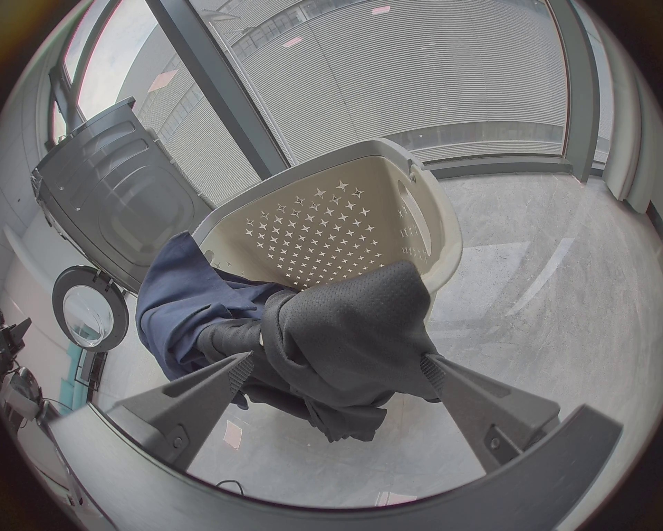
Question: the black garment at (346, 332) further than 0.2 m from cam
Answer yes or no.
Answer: No

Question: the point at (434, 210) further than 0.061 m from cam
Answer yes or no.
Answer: Yes

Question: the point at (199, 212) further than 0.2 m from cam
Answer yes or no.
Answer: Yes

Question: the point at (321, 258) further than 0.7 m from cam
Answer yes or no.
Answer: No

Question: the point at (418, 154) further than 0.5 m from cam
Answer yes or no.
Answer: Yes

